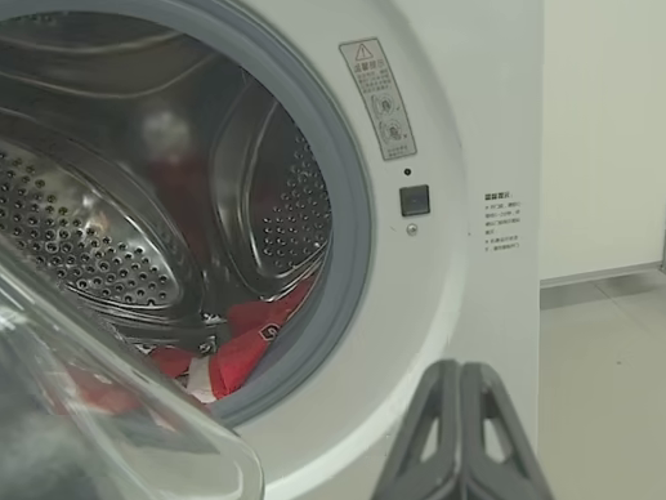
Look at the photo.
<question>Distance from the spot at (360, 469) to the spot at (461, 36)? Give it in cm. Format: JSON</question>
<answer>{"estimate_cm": 32.2}</answer>
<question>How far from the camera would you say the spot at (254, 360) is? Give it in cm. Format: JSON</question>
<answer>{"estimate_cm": 49.7}</answer>
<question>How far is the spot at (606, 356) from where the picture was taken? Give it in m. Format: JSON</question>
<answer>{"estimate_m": 1.014}</answer>
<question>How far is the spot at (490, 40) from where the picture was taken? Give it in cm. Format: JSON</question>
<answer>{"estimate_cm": 39.3}</answer>
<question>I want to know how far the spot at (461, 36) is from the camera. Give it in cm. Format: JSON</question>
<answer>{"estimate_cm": 38.9}</answer>
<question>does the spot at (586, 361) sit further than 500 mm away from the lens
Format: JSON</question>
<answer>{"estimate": true}</answer>
